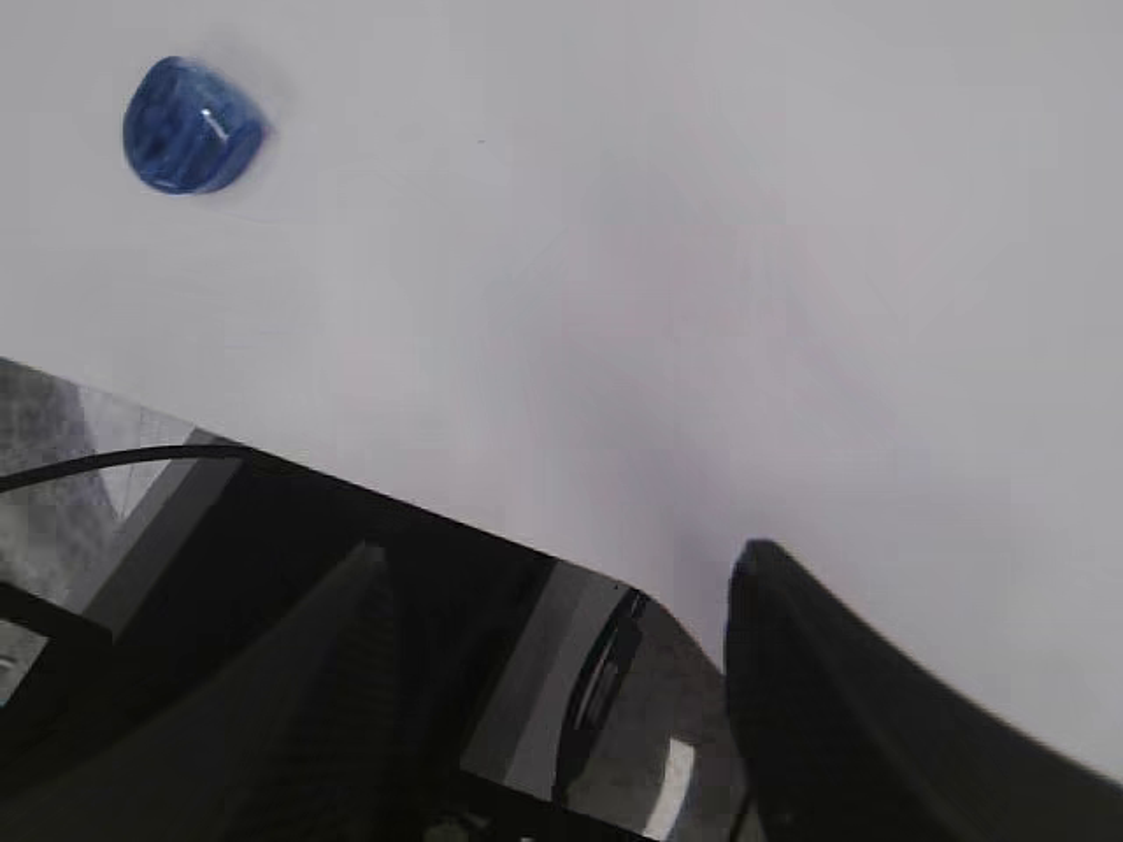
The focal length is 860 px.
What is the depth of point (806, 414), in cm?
29.4
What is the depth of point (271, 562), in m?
0.614
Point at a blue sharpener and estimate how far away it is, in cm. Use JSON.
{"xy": [195, 128], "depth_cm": 28.2}
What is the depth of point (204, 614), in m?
0.568
